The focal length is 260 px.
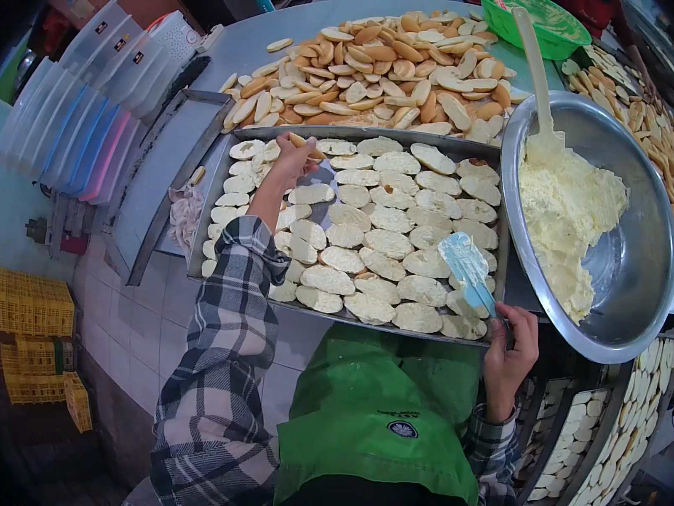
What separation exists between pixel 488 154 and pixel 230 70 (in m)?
0.887

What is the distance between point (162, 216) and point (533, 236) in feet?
2.873

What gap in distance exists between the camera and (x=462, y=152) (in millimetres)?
432

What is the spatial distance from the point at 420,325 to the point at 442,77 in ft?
1.818

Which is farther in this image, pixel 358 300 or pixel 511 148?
pixel 358 300

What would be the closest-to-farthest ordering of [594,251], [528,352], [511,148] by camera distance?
[528,352]
[511,148]
[594,251]

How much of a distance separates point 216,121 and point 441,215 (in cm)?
60.5

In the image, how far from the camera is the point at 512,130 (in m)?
0.296

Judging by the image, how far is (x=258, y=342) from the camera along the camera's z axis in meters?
0.259

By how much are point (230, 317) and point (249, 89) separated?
0.646 meters

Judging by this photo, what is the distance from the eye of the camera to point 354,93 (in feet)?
1.665

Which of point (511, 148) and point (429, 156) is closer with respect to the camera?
point (511, 148)

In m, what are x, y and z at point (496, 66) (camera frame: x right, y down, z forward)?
(0.414, -0.501, 0.455)

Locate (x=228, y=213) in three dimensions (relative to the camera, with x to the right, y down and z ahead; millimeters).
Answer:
(-238, -87, 530)

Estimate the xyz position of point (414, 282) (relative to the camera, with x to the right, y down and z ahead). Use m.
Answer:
(0.128, 0.049, 0.413)

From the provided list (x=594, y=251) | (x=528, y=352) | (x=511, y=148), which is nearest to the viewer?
(x=528, y=352)

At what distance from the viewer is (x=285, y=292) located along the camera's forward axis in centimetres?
47.0

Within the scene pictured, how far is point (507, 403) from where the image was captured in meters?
0.222

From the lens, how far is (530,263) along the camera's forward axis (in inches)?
10.19

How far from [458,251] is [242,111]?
2.025 feet

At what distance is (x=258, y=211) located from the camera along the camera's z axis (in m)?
0.368

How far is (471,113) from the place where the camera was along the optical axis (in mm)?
467
